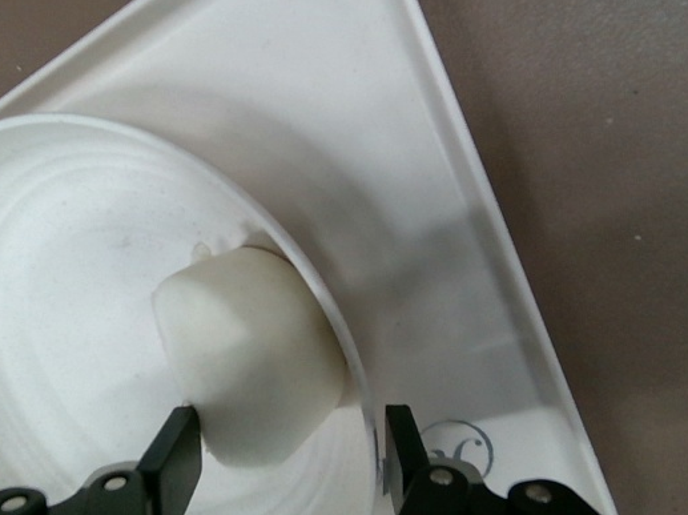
- Is the tray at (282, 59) within a radius of 2in around the gripper fingertips? Yes or no?
- No.
